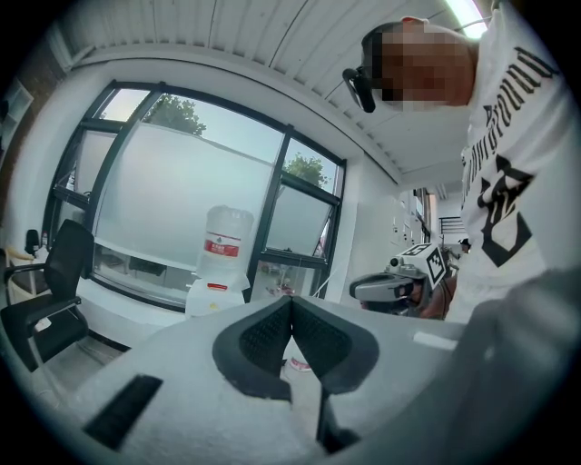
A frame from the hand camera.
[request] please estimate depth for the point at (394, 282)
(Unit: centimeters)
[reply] The depth is 18.4 centimeters.
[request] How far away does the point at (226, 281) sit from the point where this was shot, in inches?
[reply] Its depth is about 26.9 inches.
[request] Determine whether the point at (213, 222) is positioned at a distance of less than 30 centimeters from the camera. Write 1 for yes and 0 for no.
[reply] 0
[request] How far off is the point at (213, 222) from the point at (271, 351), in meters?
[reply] 0.726 meters
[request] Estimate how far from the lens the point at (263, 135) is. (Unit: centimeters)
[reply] Its depth is about 138.2 centimeters.
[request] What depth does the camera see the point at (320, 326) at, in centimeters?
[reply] I'd estimate 6.6 centimeters.
